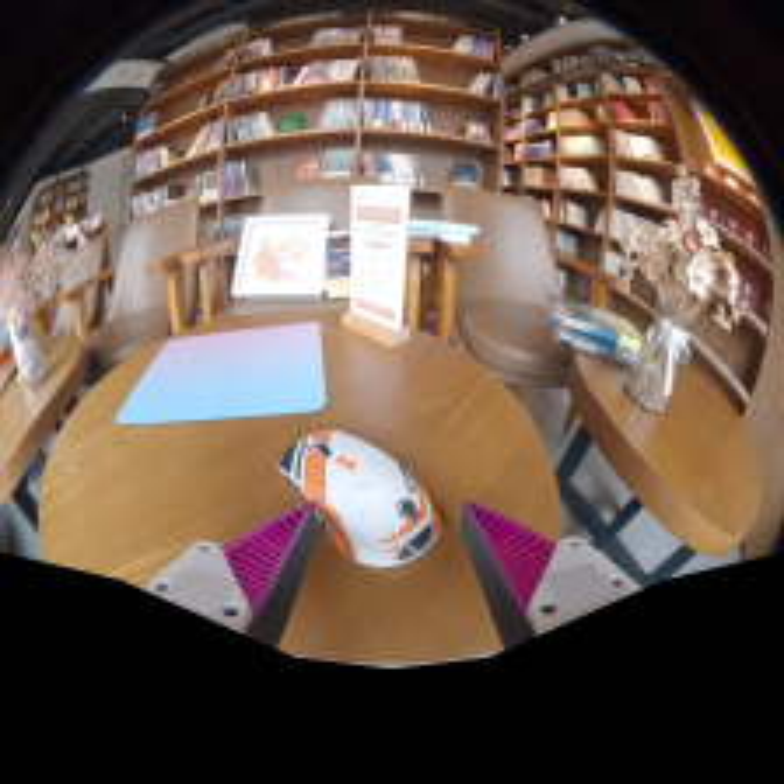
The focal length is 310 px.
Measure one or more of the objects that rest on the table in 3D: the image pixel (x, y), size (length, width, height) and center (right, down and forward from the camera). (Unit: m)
- white orange computer mouse: [372, 509], [0.099, 0.053, 0.049], [-0.021, 0.070, 0.182] m

